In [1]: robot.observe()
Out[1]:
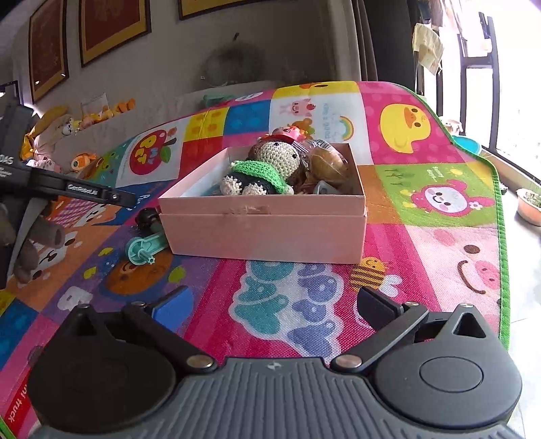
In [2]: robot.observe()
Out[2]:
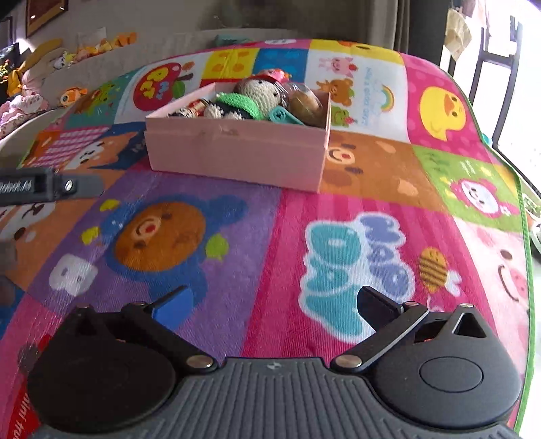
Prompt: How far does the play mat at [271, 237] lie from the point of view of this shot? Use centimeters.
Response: 20.7 cm

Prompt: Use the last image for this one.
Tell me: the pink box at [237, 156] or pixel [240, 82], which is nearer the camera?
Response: the pink box at [237, 156]

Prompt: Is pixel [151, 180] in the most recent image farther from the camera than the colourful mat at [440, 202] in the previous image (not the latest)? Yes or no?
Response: no

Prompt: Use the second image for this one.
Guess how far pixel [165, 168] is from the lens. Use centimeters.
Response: 27.2 cm

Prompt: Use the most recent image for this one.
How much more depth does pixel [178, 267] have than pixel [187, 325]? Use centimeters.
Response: 3.3 cm

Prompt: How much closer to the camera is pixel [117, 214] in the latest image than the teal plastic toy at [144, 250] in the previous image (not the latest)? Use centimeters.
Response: 3.7 cm

